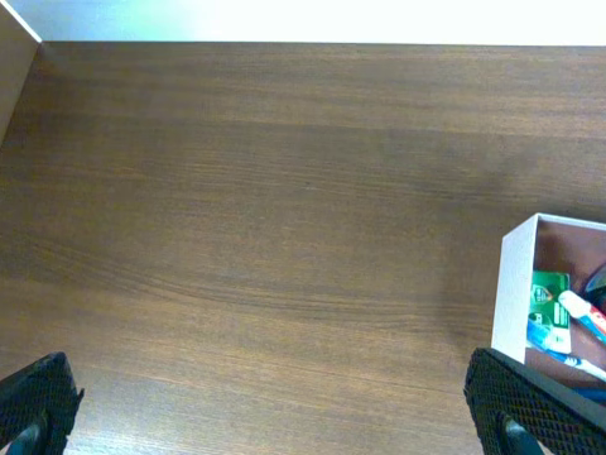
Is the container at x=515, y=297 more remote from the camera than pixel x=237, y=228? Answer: No
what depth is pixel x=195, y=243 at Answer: 0.561 metres
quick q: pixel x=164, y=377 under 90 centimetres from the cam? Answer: Yes
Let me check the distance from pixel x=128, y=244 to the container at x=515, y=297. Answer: 0.492 metres
